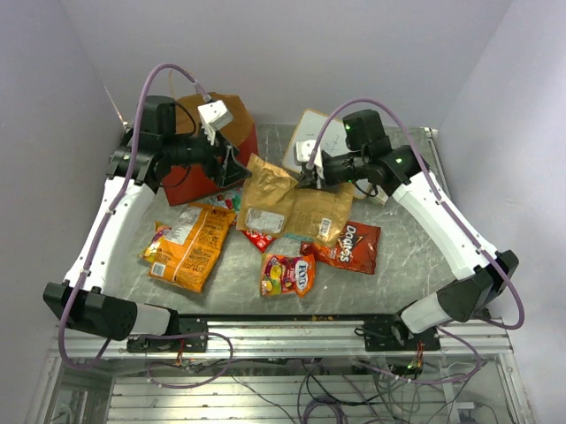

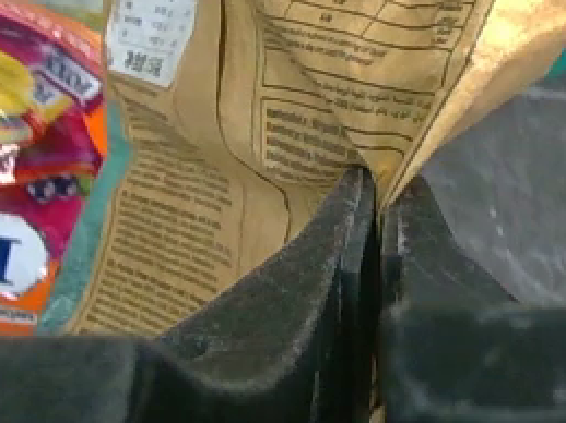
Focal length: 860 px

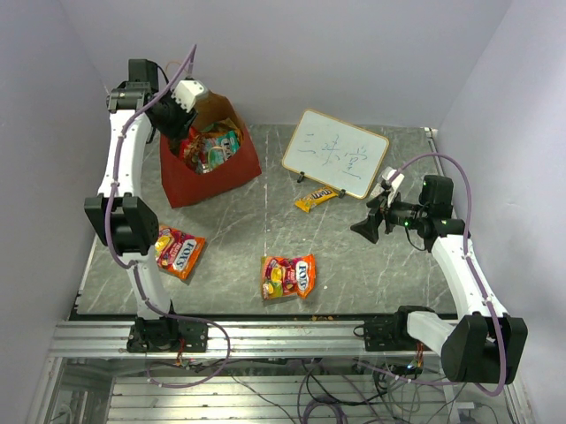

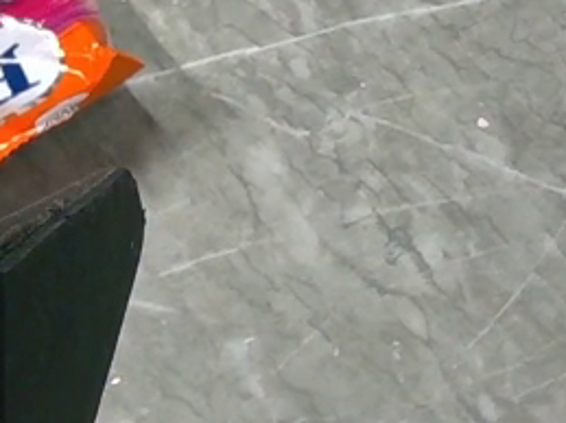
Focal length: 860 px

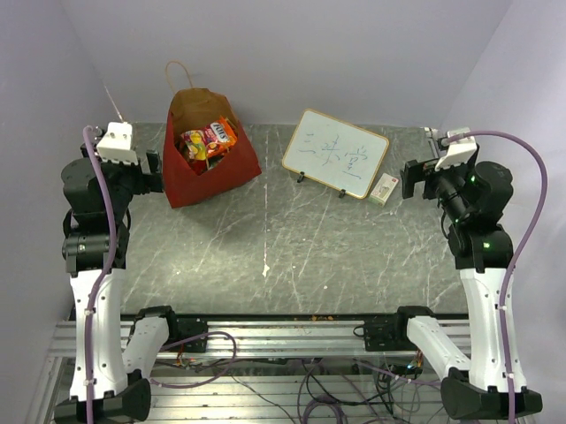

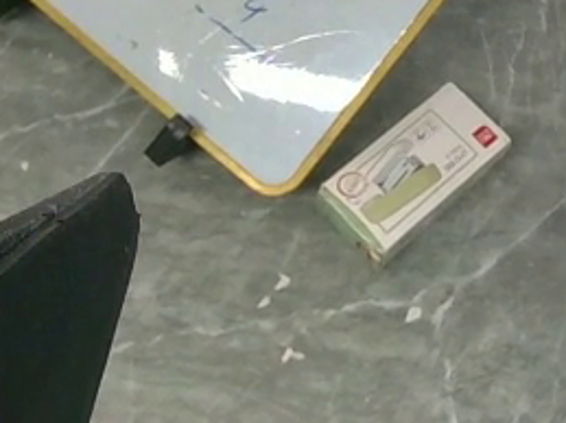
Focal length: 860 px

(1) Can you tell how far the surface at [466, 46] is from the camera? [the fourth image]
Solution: Seen from the camera, the surface at [466, 46] lies at a depth of 318 mm.
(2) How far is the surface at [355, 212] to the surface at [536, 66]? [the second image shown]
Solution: The surface at [355, 212] and the surface at [536, 66] sit about 37 mm from each other.
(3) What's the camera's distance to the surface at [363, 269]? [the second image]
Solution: The surface at [363, 269] appears at a camera distance of 108 mm.
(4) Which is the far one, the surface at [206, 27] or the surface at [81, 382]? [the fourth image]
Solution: Of the surface at [206, 27] and the surface at [81, 382], the one sitting further away is the surface at [206, 27].
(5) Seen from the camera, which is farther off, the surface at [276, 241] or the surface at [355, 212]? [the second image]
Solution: Between the surface at [276, 241] and the surface at [355, 212], the more distant from the lens is the surface at [276, 241].
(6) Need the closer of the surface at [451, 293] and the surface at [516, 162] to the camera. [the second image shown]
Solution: Depth-wise, of the surface at [451, 293] and the surface at [516, 162], the nearer is the surface at [451, 293].
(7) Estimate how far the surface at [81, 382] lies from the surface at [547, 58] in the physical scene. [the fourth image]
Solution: distance from the surface at [547, 58] to the surface at [81, 382] is roughly 233 mm
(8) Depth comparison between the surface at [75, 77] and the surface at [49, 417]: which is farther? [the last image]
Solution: As for the surface at [75, 77] and the surface at [49, 417], the farther away is the surface at [75, 77].
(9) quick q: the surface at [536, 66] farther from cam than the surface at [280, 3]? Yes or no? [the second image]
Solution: no
